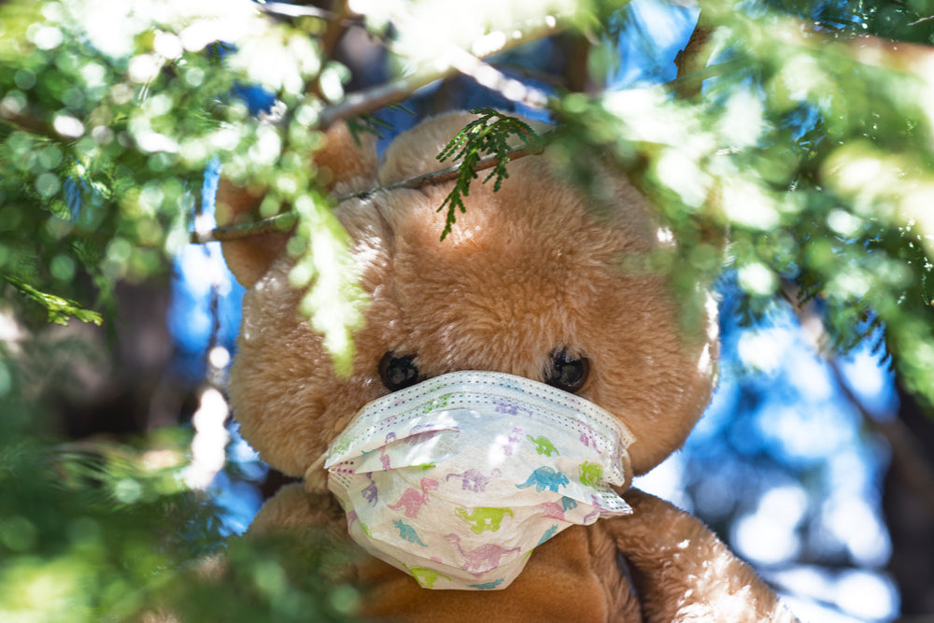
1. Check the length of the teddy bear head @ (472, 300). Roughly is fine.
208 mm
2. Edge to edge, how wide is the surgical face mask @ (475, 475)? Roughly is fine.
121 mm
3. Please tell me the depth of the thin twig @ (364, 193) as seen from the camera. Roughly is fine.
503 mm
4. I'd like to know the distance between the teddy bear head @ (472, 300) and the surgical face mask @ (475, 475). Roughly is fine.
80 mm
